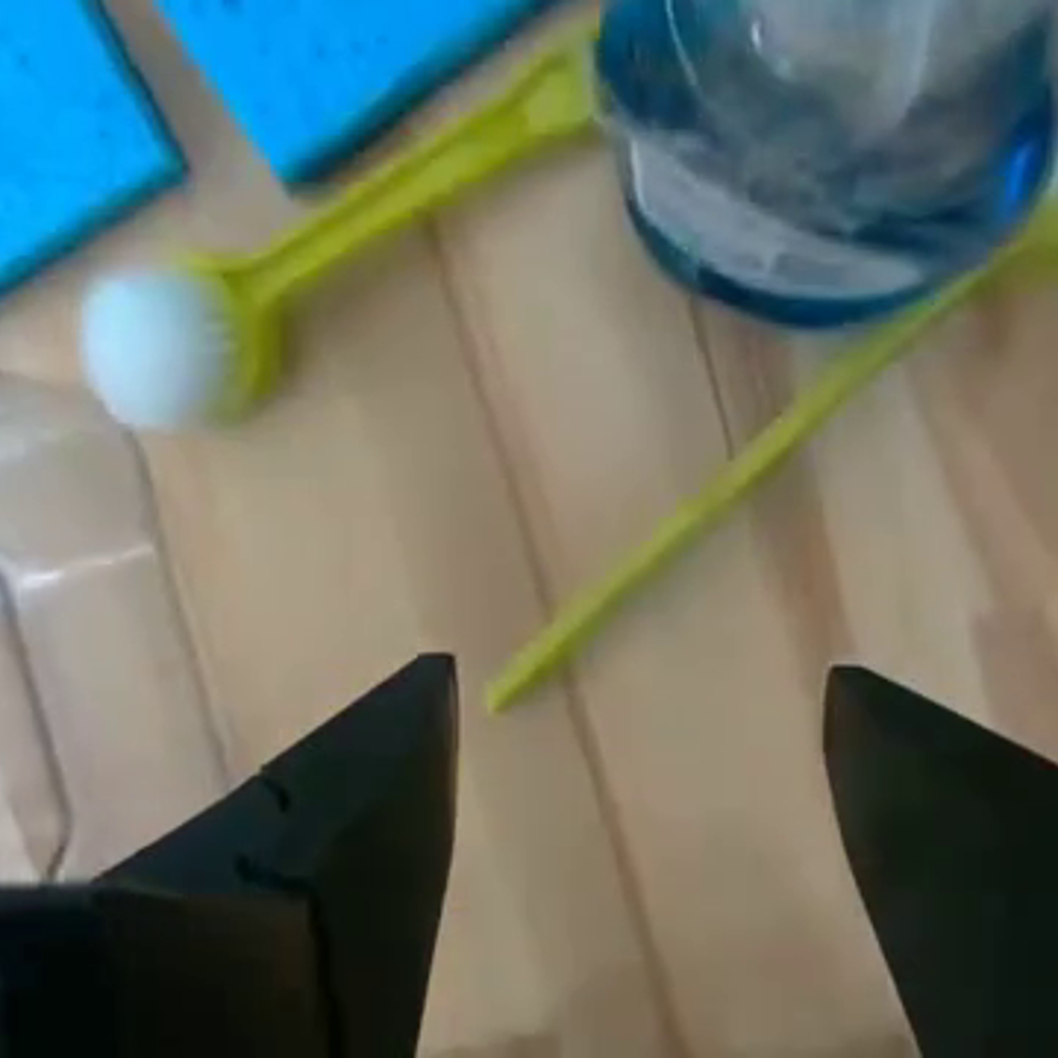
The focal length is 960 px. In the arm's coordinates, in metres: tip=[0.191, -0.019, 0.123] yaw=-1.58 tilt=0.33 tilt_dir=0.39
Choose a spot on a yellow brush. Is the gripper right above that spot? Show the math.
Yellow brush: pixel (183, 324)
Where the gripper would land: (677, 590)
Error right in the picture ≈ -0.116 m
Error up in the picture ≈ 0.064 m
Picture right, in the arm's axes = (cos(yaw), sin(yaw)) = (cos(-1.58), sin(-1.58)) = (-0.009, -1.000)
Picture up, in the arm's axes = (-sin(yaw), cos(yaw)) = (1.000, -0.009)
Move = error right * picture right + error up * picture up = -0.116 * (-0.009, -1.000) + 0.064 * (1.000, -0.009) = (0.065, 0.115) m
Goal = tip + move = (0.191, -0.019) + (0.065, 0.115) = (0.256, 0.096) m
Distance to move = sqrt(0.065^2 + 0.115^2) = 0.132 m
Lined up (within 0.02 m)? 0.132 >= 0.02, so no
